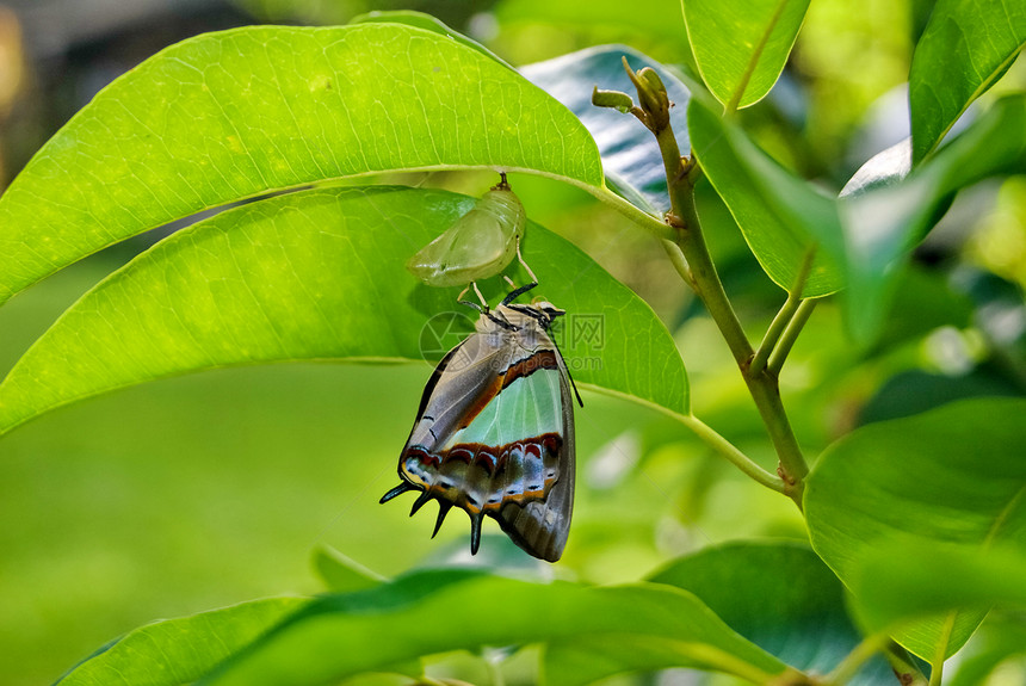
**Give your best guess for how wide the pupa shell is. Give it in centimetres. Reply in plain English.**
That'd be about 1.1 cm.

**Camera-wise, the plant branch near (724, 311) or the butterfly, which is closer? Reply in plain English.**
Looks like the plant branch.

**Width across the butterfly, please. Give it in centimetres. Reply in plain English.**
I'd say 2.8 cm.

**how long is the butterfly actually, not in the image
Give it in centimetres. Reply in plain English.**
Best guess, 4.6 cm.

